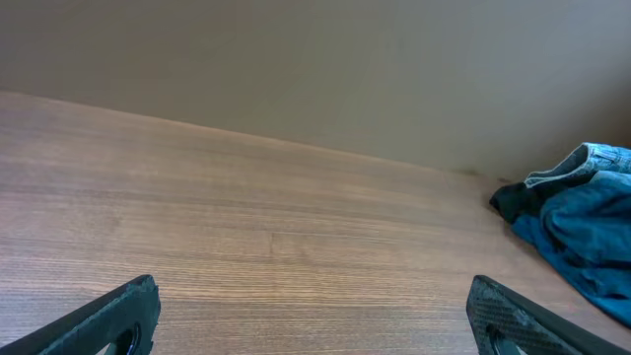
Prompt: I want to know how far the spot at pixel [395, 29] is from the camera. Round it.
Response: The camera is 55 cm from the spot at pixel [395, 29].

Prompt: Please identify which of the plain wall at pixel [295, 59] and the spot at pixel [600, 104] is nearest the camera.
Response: That would be the plain wall at pixel [295, 59].

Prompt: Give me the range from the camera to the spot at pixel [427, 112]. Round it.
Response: The camera is 65 cm from the spot at pixel [427, 112].

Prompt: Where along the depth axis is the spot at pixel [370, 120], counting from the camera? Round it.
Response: Depth: 64 cm.

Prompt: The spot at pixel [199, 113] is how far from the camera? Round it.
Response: It's roughly 58 cm from the lens.

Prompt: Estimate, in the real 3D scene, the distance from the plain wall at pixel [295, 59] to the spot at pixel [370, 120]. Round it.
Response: It comes to 19 cm.

